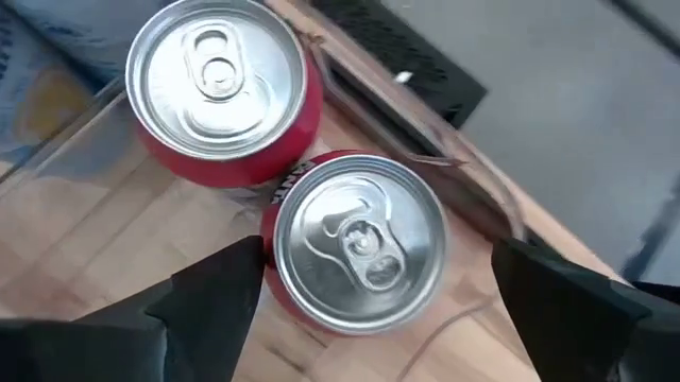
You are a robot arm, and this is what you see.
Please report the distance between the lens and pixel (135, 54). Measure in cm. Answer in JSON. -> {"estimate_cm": 10.2}
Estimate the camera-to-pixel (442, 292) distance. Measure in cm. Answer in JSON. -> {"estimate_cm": 23.6}
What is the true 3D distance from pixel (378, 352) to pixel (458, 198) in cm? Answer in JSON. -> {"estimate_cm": 11.7}
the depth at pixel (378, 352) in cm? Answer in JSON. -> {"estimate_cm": 22.6}
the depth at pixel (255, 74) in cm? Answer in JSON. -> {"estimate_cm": 10.8}
